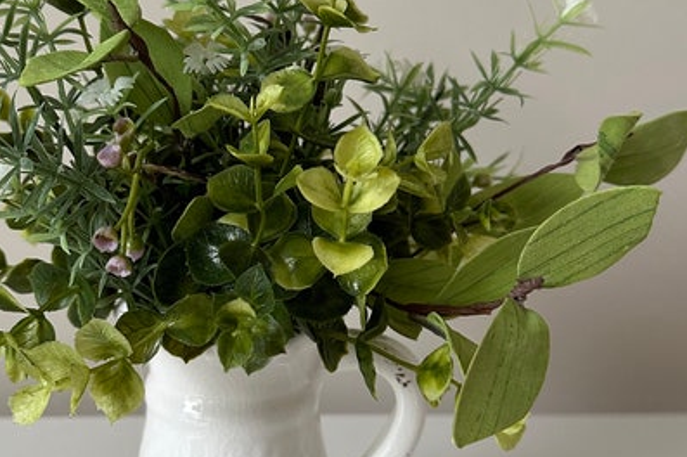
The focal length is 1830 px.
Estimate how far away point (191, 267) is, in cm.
73.4
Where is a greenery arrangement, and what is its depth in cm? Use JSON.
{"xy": [239, 151], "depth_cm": 73.5}
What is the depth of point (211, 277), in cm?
73.0
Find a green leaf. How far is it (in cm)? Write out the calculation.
Position in the image: (502, 374)
Opposite edges: (466, 445), (533, 310)
Size in pixels = sqrt((533 - 466)^2 + (445 - 310)^2) = 151 px
Physical size ≈ 5.7 cm
Depth = focal length * physical size / size in pixels = 1830 * 5.7 / 151 = 69.1 cm
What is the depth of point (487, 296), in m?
0.731
